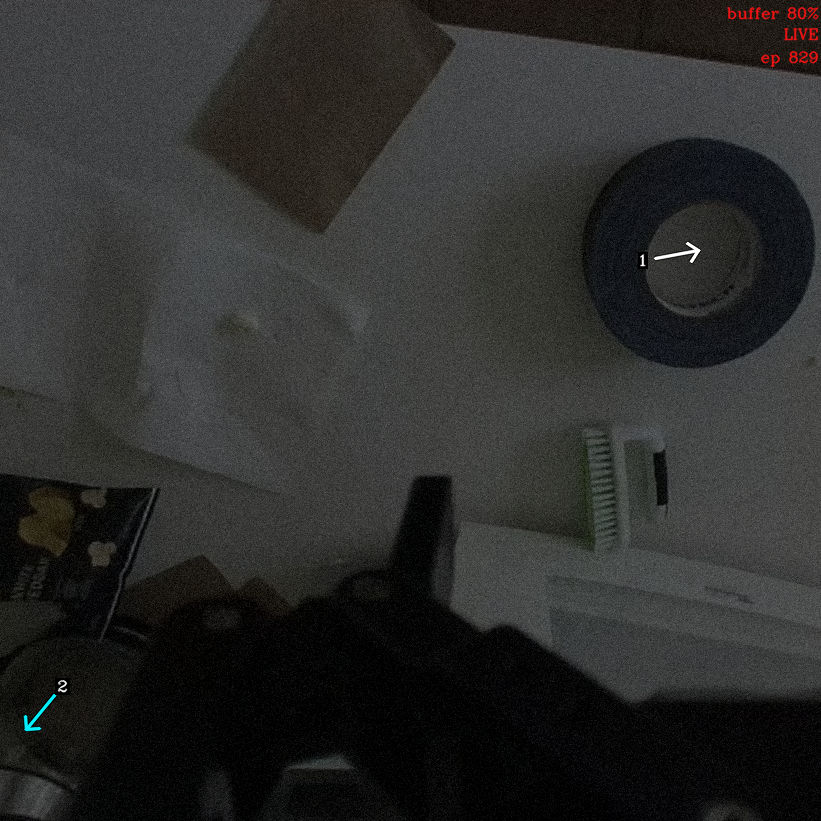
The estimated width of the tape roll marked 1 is 16 cm.
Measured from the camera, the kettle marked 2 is 61 cm away.
